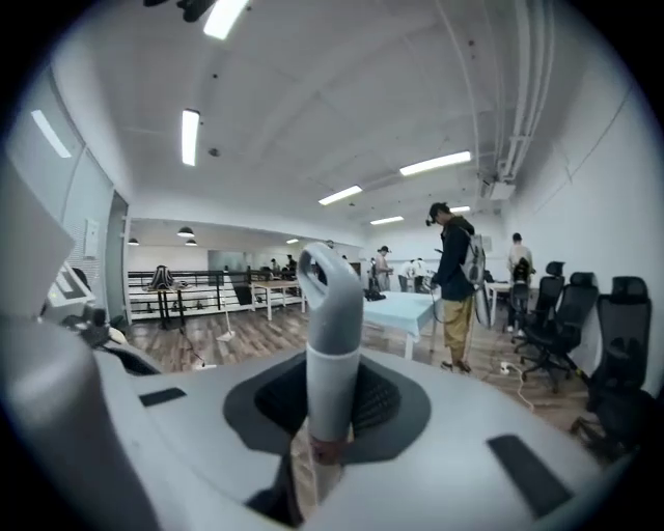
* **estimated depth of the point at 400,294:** 203.6cm
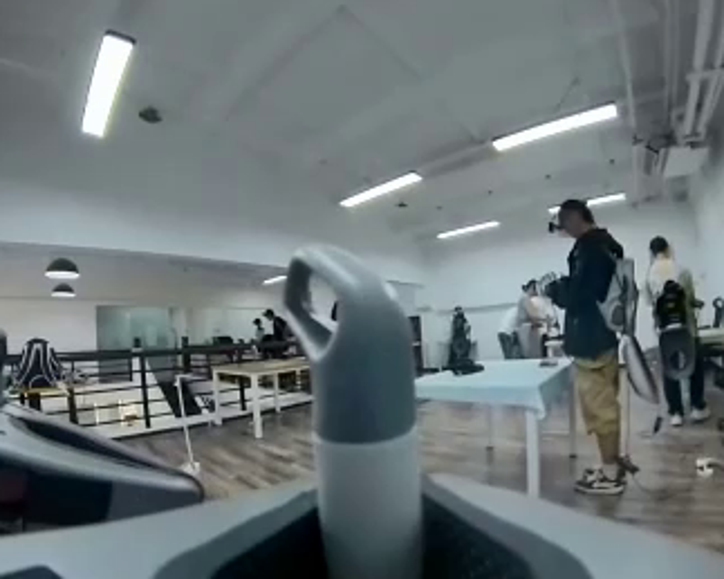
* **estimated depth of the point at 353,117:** 386.5cm
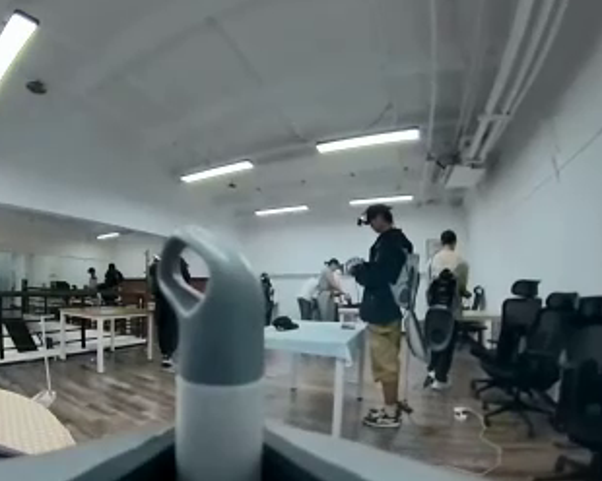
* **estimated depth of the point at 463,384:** 311.4cm
